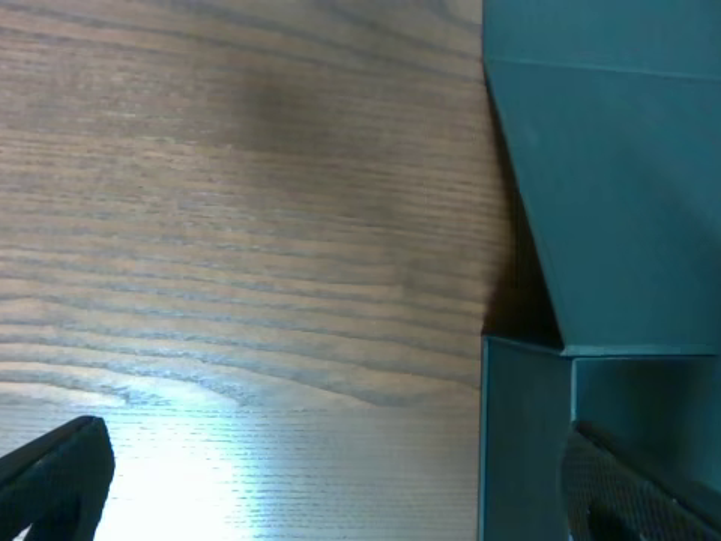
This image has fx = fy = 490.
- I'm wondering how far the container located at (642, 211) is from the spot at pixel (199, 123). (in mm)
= 239
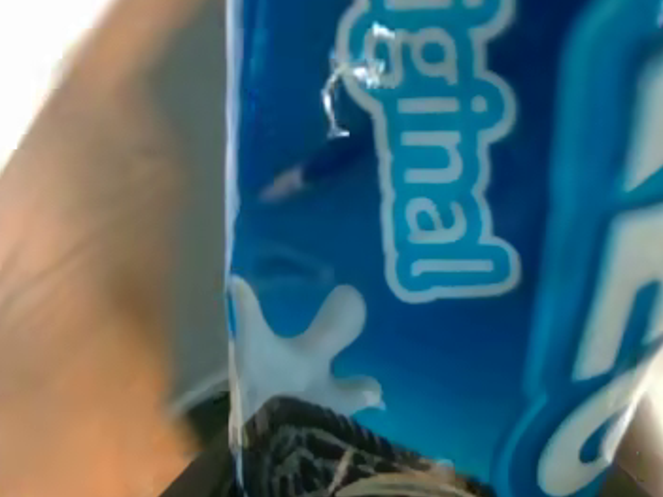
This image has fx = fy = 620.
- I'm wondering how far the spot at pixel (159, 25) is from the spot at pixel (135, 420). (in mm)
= 341
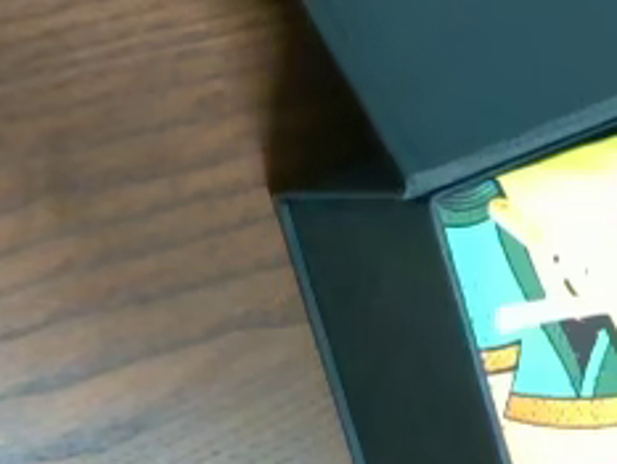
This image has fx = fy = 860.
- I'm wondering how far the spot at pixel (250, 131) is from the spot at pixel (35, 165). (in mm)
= 61
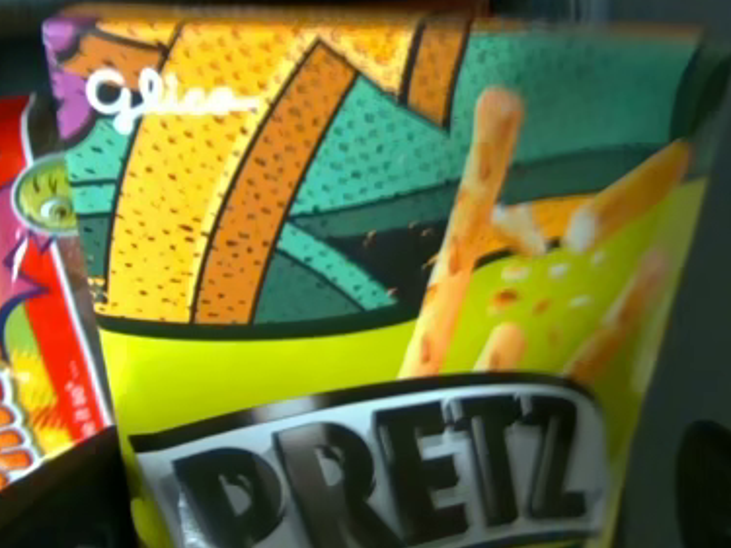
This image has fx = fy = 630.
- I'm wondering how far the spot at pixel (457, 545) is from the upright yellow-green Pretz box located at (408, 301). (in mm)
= 35
